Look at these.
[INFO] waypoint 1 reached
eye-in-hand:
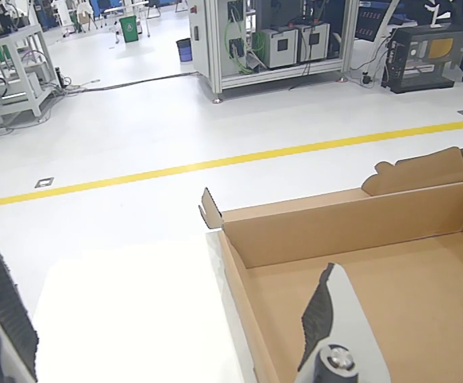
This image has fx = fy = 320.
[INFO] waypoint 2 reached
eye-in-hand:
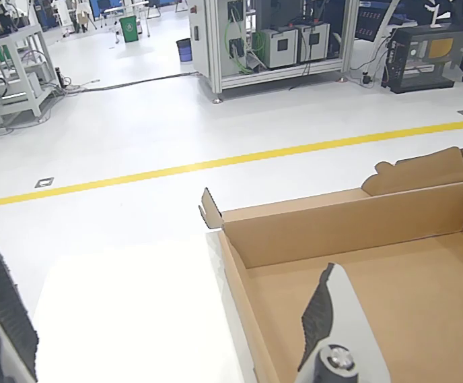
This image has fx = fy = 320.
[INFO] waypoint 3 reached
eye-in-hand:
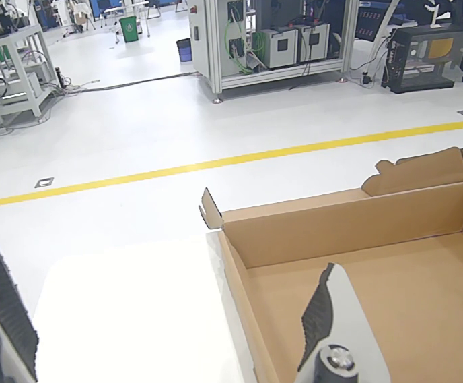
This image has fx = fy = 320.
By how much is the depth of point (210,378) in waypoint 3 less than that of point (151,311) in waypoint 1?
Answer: 0.06 m
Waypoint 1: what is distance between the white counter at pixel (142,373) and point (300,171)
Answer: 1.79 m
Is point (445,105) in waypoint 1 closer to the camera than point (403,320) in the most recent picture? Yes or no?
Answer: no
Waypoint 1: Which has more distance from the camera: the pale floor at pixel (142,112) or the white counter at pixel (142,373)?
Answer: the pale floor
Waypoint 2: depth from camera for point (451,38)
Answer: 2.91 m
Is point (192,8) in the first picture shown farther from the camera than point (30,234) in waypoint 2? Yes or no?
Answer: yes
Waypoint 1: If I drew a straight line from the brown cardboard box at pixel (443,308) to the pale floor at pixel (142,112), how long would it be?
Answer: 2.96 m
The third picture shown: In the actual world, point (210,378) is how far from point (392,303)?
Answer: 0.21 m
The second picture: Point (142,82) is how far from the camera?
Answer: 3.84 m
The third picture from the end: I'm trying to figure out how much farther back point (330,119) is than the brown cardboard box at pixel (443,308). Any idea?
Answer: 2.21 m
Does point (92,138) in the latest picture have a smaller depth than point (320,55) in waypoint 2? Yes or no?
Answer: yes
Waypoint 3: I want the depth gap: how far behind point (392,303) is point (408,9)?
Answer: 3.10 m
